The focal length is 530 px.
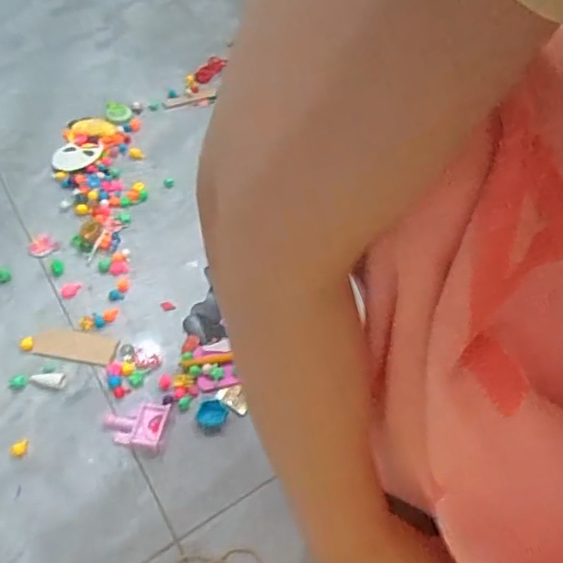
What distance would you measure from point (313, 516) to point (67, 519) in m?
0.25

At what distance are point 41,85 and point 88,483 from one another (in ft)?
1.95

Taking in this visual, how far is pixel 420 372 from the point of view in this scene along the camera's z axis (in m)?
0.24

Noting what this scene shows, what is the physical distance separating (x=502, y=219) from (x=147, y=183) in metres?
0.57

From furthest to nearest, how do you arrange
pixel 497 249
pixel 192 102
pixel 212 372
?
pixel 192 102
pixel 212 372
pixel 497 249

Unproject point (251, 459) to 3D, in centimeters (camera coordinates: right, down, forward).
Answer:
(-2.5, 16.7, 50.8)

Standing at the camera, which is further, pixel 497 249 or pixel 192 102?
pixel 192 102

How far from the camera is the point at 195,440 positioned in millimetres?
506

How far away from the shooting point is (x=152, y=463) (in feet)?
1.60

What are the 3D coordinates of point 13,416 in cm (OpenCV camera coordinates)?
(-24.3, 12.4, 51.3)

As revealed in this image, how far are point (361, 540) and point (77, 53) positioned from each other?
829 millimetres

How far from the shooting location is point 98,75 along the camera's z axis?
0.82 meters

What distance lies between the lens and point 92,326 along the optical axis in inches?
22.67

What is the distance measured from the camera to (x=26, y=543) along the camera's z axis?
17.75 inches

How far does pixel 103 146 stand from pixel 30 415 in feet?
1.23

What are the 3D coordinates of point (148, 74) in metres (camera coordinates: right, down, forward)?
(-0.200, -0.320, 0.835)

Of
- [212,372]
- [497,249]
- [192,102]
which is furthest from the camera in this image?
[192,102]

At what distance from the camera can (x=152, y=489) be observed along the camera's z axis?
0.48m

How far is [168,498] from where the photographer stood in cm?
47.7

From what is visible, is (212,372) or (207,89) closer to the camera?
(212,372)

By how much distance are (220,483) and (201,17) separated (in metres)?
0.81

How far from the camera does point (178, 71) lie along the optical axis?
84.3 centimetres
